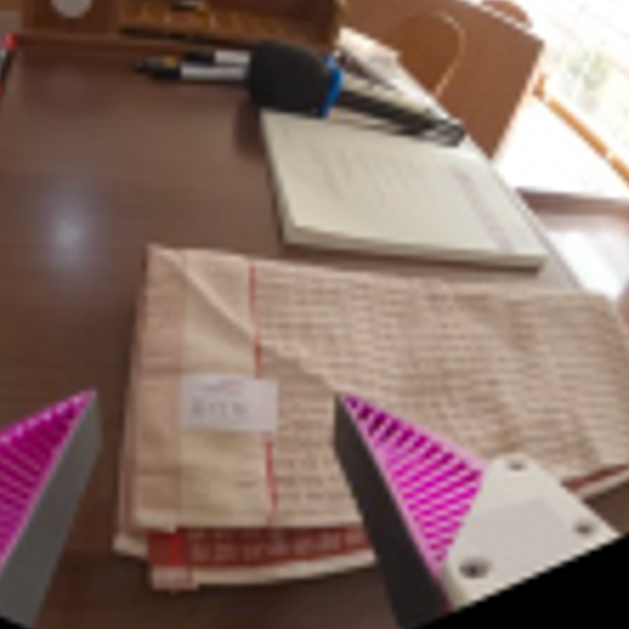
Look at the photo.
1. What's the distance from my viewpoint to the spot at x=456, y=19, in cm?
208.4
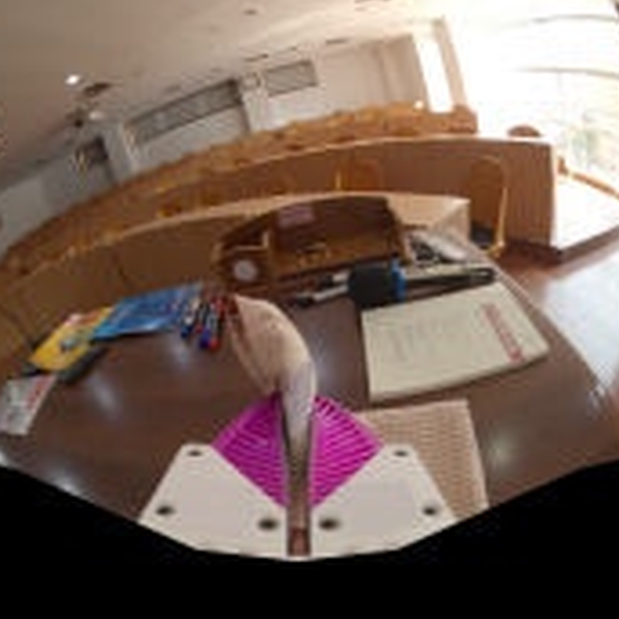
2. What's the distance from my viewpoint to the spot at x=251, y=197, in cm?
331.3
